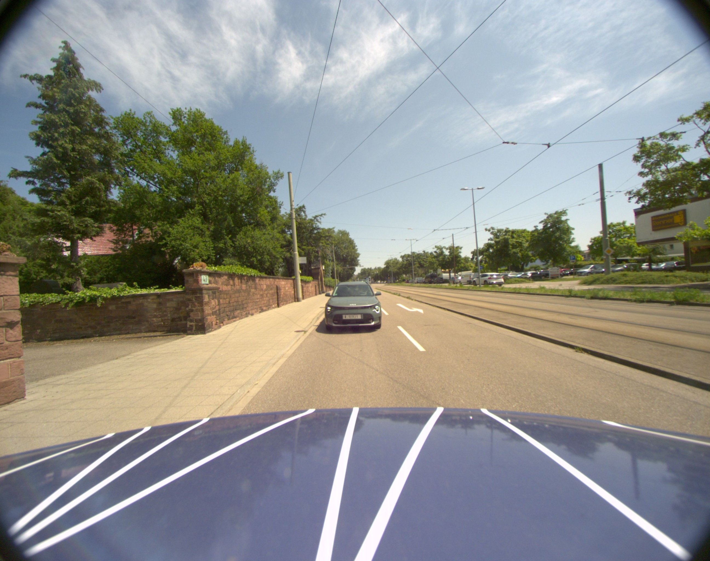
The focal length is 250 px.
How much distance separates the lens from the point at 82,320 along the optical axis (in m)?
8.29

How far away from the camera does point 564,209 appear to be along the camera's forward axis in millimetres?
35221

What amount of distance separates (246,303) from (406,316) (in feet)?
24.0

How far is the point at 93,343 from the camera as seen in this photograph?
7.94m

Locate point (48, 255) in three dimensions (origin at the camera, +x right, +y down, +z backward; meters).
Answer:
(-11.07, -1.01, -8.96)

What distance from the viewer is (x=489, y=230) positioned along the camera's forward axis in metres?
41.3

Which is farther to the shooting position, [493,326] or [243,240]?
[243,240]

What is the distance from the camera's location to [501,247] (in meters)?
36.5

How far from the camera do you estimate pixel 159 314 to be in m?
8.23

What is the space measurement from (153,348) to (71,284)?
5472 millimetres

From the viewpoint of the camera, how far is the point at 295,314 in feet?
41.4

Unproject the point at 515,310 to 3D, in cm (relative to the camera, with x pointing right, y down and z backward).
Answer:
(699, 120, -1098)

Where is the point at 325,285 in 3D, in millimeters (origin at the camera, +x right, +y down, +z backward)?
(-4882, 424, -39797)

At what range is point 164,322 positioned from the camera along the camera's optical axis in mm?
8263

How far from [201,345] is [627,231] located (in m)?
64.0

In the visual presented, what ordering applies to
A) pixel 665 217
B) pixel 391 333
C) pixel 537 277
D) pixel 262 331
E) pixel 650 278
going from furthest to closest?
pixel 537 277
pixel 665 217
pixel 650 278
pixel 262 331
pixel 391 333

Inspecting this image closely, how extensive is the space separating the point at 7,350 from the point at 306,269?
98.9ft

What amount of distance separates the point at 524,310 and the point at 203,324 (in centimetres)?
1242

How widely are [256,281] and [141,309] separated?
4.93 m

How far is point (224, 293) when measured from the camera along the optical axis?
31.1 feet

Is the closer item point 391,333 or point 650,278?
point 391,333

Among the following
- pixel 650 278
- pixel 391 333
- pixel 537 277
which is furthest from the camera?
pixel 537 277
